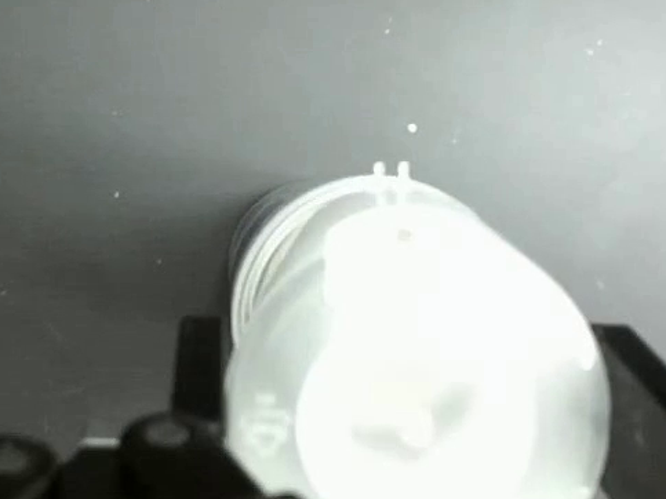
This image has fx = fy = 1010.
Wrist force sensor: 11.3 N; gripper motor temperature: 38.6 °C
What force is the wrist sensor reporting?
The wrist sensor is reporting a force of 11.3 N.
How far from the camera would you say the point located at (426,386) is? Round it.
about 0.16m
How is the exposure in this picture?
The middle of the pale object is overexposed, so much of its detail is washed out to white.
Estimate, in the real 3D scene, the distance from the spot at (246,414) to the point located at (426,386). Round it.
about 0.03m
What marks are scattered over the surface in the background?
Small white specks
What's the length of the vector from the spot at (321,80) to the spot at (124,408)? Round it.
about 0.14m
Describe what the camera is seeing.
A pale, rounded, translucent object sits over a dark grey surface, with black gripper parts visible along the lower edges.
